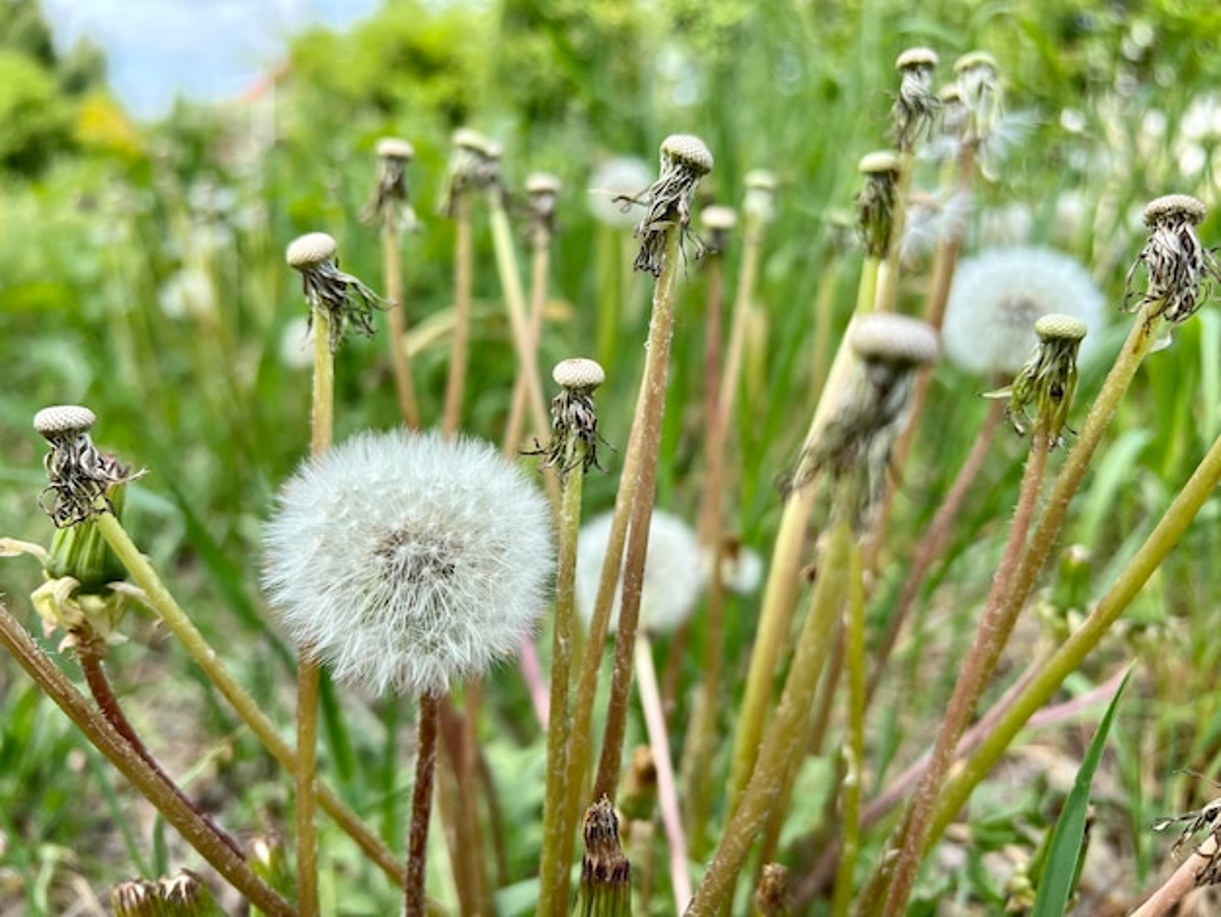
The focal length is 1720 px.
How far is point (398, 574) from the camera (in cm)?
28.0
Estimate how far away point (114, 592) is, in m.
0.280
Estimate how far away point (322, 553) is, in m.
0.283
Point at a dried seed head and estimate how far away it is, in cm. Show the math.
Location: (671, 199)
Endpoints: (648, 272), (693, 137)
Size in the image = √((693 - 648)² + (272 - 137)²) = 142 px
True size ≈ 2.2 cm
Depth = focal length × true size / size in the image = 1720 × 2.2 / 142 = 26.6 cm
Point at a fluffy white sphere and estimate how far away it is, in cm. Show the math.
Location: (408, 560)
Endpoints: (266, 568), (552, 551)
Size in the image = √((552 - 266)² + (568 - 551)²) = 287 px
True size ≈ 4.7 cm
Depth = focal length × true size / size in the image = 1720 × 4.7 / 287 = 28.2 cm
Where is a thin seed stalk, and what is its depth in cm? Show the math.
Location: (640, 514)
Endpoints: (601, 795), (675, 225)
Size in the image = √((675 - 601)² + (795 - 225)²) = 575 px
True size ≈ 9.2 cm
Depth = focal length × true size / size in the image = 1720 × 9.2 / 575 = 27.5 cm
